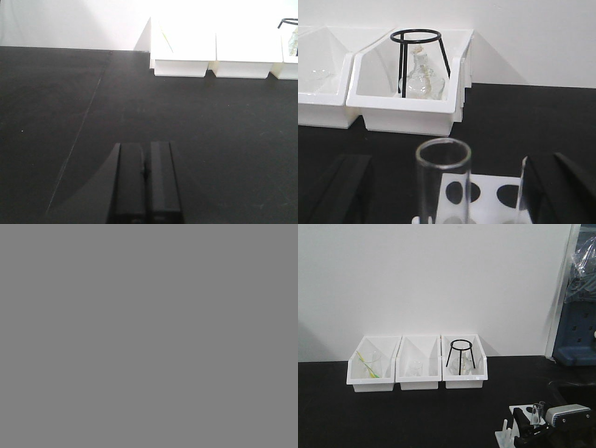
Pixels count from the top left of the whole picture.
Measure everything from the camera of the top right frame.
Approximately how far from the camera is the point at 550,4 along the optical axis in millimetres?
531

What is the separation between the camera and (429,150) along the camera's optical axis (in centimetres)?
10.4

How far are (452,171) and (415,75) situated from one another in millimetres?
406

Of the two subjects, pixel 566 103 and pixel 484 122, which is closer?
pixel 484 122

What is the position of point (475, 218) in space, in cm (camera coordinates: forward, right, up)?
(18.7, 1.7, -6.4)

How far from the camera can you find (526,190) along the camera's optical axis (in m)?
0.10

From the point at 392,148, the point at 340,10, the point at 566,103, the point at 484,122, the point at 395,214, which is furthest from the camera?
the point at 340,10

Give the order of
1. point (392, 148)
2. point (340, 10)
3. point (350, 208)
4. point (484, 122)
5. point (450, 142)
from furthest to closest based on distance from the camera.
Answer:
point (340, 10) → point (484, 122) → point (392, 148) → point (450, 142) → point (350, 208)

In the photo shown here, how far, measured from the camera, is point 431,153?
105mm

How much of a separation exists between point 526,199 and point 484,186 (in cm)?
11.0

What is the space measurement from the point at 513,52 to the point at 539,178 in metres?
0.52

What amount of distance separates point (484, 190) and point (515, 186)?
0.02m

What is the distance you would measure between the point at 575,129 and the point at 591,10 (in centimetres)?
22.5

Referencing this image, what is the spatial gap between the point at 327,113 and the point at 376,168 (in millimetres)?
135

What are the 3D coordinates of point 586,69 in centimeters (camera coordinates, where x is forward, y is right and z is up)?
(57.5, 26.7, 8.1)

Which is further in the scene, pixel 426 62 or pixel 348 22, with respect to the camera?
pixel 348 22

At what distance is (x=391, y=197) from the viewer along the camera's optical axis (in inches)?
13.38

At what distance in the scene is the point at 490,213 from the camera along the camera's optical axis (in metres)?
0.19

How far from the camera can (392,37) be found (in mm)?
463

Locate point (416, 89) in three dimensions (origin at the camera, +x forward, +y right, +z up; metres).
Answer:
(0.489, -0.049, 0.036)

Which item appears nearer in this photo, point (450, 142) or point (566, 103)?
point (450, 142)

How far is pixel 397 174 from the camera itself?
0.37 m

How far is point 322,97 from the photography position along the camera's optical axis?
16.92 inches
